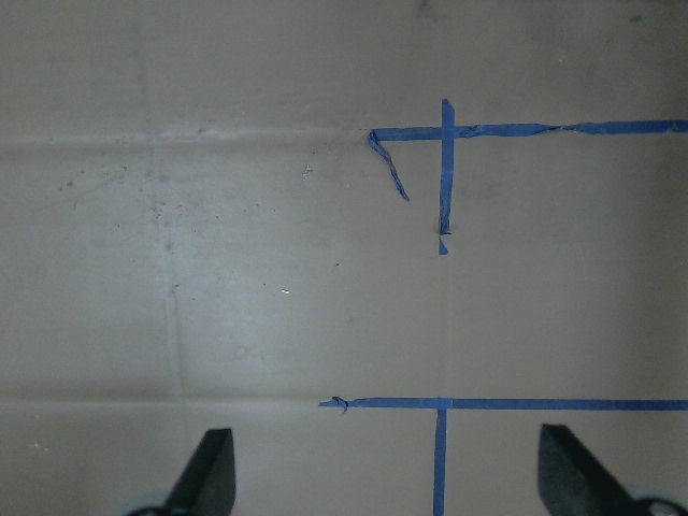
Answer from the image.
3D distance between the surface at column 460, row 260 and the surface at column 596, row 139:
15 cm
3D distance between the surface at column 541, row 393 and the surface at column 174, row 412:
34 cm
3D distance between the surface at column 415, row 230 and the surface at column 316, row 289:
10 cm
distance from camera to the surface at column 316, row 289:
45 cm
measured depth of the surface at column 541, row 393:
45 cm
the surface at column 468, row 496 depth (from camera):
48 cm
the surface at column 596, row 139-the surface at column 174, row 412 closer to camera:
the surface at column 596, row 139
